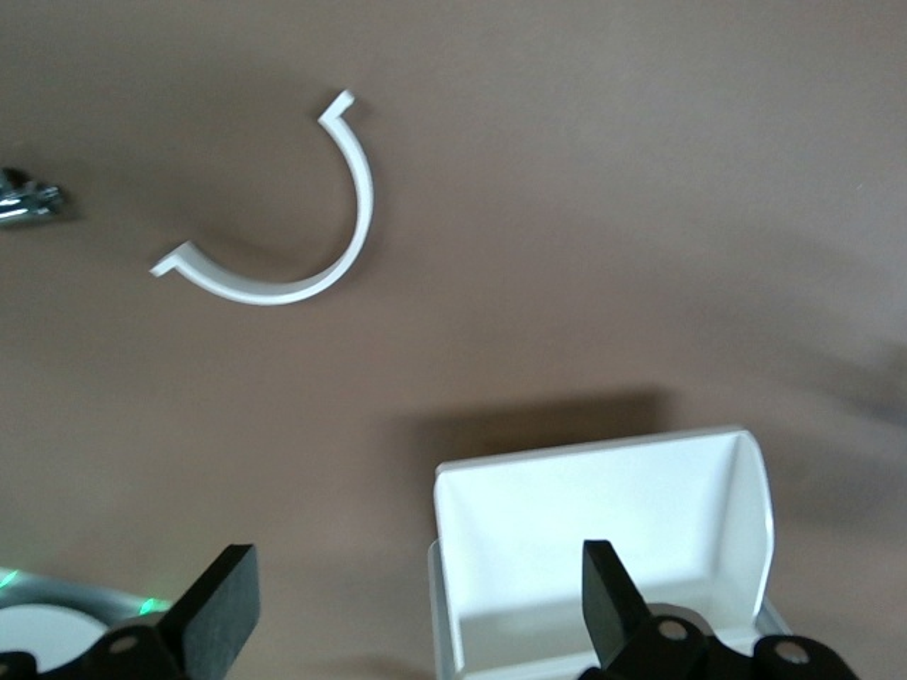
the curved white strip vertical displacement from end effector boresight, wrist camera (centimetres; count down as positive): -8.3
the curved white strip forward separation from the fingertips along the gripper's axis (centimetres): 26.6
left or right from the gripper to the curved white strip: left
